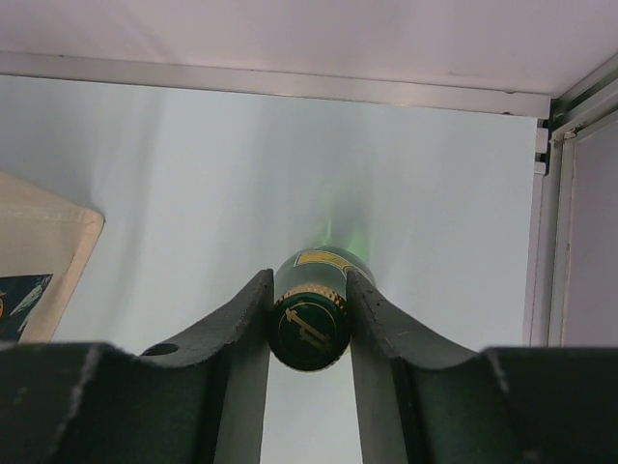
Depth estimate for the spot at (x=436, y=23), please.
It's about 244 mm away.
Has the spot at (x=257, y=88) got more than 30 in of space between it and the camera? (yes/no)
No.
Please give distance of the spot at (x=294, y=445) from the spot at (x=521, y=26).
About 336 mm apart.
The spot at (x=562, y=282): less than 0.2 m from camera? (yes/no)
No.
